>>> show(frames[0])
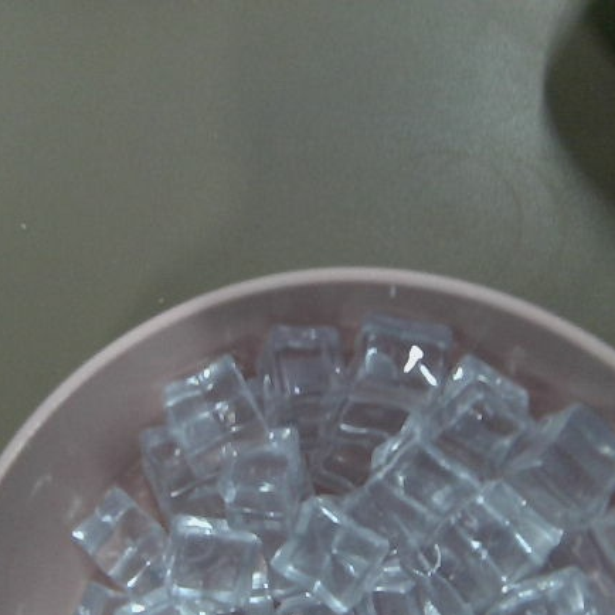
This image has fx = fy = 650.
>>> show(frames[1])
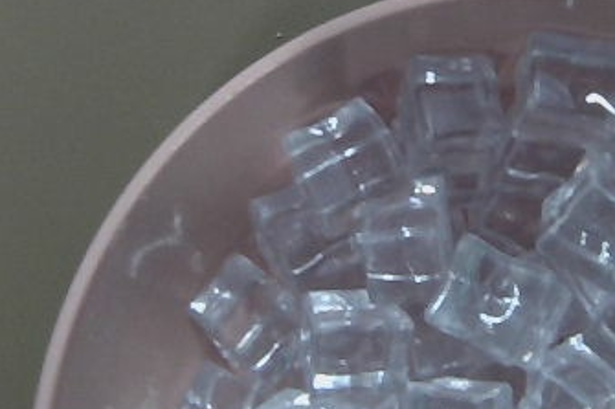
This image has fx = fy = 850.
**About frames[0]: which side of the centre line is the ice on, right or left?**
Left.

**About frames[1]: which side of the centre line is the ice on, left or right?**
Right.

